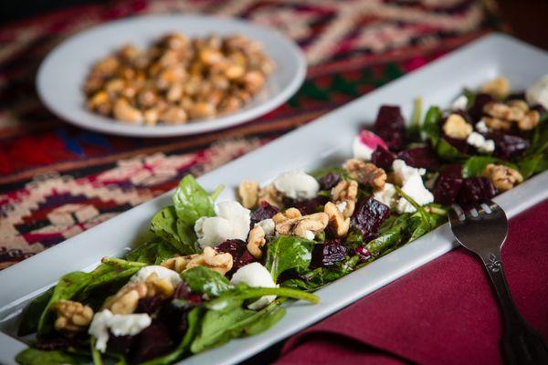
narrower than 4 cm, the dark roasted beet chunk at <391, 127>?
yes
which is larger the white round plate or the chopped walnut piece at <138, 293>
white round plate
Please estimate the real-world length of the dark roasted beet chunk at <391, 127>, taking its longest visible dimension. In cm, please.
2.4
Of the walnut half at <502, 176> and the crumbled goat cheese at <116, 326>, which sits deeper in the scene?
walnut half
